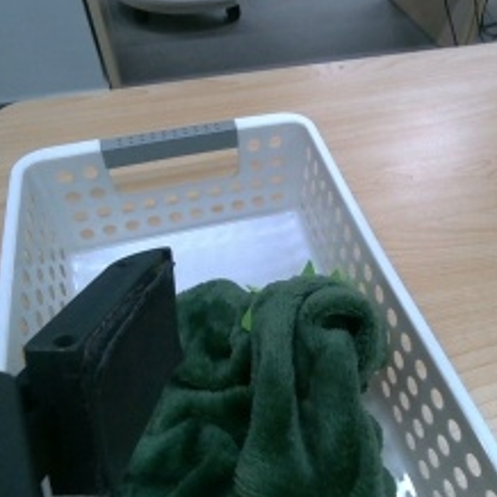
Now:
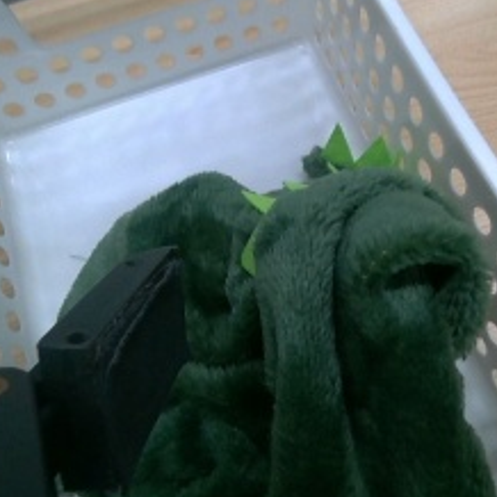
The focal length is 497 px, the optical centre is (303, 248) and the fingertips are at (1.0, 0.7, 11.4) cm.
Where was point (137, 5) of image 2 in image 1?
[186, 176]
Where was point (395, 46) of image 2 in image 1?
[347, 213]
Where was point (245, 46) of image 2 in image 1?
[251, 208]
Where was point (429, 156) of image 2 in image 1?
[364, 279]
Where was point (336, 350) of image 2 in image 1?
[292, 360]
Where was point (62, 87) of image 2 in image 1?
[124, 222]
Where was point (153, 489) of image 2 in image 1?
[156, 490]
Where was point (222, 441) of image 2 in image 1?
[214, 437]
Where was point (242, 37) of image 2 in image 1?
[251, 203]
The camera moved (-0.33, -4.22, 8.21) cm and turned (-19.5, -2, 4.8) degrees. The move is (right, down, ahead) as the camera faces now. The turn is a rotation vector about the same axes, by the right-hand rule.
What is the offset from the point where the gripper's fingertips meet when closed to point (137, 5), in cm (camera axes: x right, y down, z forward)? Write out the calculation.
Same point in image 1: (186, 176)
Lens distortion: small
Corrected for the turn = (186, 176) rotated by (19.5, 2, -4.8) degrees = (178, -1)
Disparity in x = 178 - 137 = 41 px
Pixels from centre = 178 - 303 = -125 px
Depth = (focal length × move right - pixels from centre × move ahead) / disparity = (497 × (-0.33) - (-125) × 8.21) / 41 = (-164.01 - (-1026.25)) / 41 = 862.24 / 41 = 21.0 cm
Right of the camera = (x - centre x) × depth / focal length = (137 - 303) × 21.0 / 497 = -7.0 cm
Down from the camera = (y - centre y) × depth / focal length = (5 - 248) × 21.0 / 497 = -10.3 cm
From the fingertips = (right, down, depth) - fingertips = (-7.0, -10.3, 21.0) - (1.0, 0.7, 11.4) = (-8.0, -11.0, 9.6) cm
Would closing now pinch that exact spot? no
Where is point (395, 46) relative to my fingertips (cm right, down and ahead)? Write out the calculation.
Same point in image 1: (347, 213)
Lens distortion: small
Corrected for the turn = (347, 213) rotated by (19.5, 2, -4.8) degrees = (358, 26)
Disparity in x = 358 - 395 = -37 px
Pixels from centre = 358 - 303 = 55 px
Depth = (focal length × move right - pixels from centre × move ahead) / disparity = (497 × (-0.33) - 55 × 8.21) / (-37) = (-164.01 - 451.55) / (-37) = -615.56 / (-37) = 16.6 cm
Right of the camera = (x - centre x) × depth / focal length = (395 - 303) × 16.6 / 497 = 3.1 cm
Down from the camera = (y - centre y) × depth / focal length = (46 - 248) × 16.6 / 497 = -6.7 cm
From the fingertips = (right, down, depth) - fingertips = (3.1, -6.7, 16.6) - (1.0, 0.7, 11.4) = (2.1, -7.4, 5.2) cm
Would closing now pinch that exact spot? no
